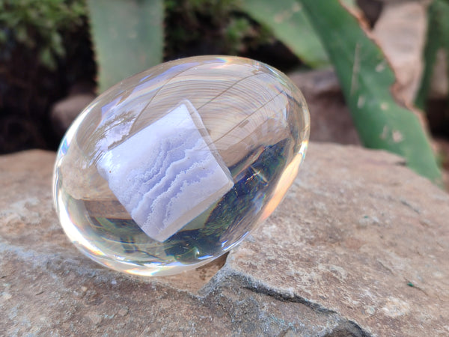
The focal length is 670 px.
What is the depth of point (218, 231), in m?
0.158
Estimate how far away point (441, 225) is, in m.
0.200
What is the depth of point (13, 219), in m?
0.192
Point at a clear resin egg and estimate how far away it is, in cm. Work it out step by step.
Position in the image: (179, 162)
Edges: (65, 229), (301, 94)
Span in the image = √((301 − 65)² + (229 − 94)²) = 272 px
Real span ≈ 6.3 cm
Distance from the camera = focal length × real span / span in the image = 670 × 6.3 / 272 = 15.5 cm
